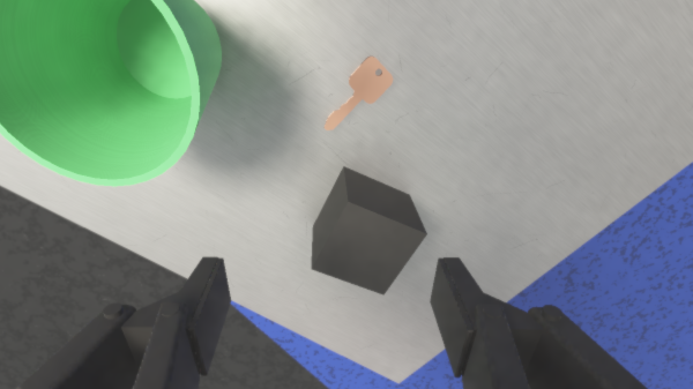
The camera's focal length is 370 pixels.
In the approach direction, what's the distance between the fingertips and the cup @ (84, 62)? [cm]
9.8 cm
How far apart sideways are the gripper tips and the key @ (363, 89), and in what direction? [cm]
1.9 cm right
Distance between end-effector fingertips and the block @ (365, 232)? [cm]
9.1 cm
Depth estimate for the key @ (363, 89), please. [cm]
21.7 cm
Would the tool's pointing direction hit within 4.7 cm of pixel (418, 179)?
no
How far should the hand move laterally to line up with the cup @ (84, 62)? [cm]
11.9 cm left
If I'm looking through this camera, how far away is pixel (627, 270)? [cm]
29.3 cm
